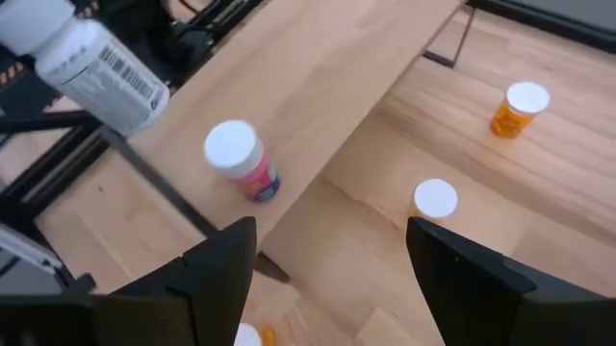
If someone crossed the white cap at (232,145) over to the gripper's opposite side, would it move left or right as seen by the camera? right
After rotating the image a quarter turn to the left, would the orange white-capped bottle at (525,104) sit below or above the white cap at (232,145)? above
Which would a lidar pulse from the camera bounce back from later: the white cap at (232,145) or the orange white-capped bottle at (525,104)? the orange white-capped bottle
If this photo were printed on thin paper and viewed from the front, which side would the orange white-capped bottle at (525,104) be on, left or right? right
